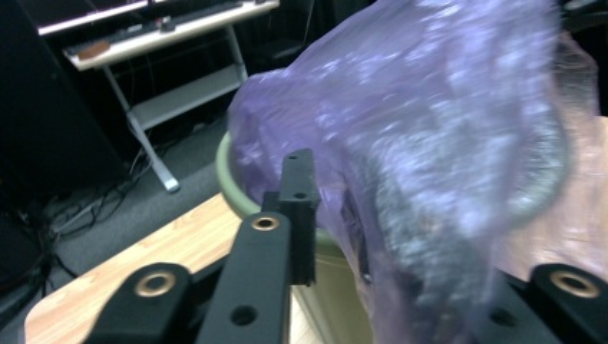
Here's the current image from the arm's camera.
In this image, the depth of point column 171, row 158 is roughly 2.0 m.
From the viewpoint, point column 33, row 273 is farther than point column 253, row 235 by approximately 1.2 m.
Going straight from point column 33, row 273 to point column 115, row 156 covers 0.6 m.
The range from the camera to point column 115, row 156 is 1.5 m.
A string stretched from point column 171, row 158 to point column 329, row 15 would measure 1.3 m.
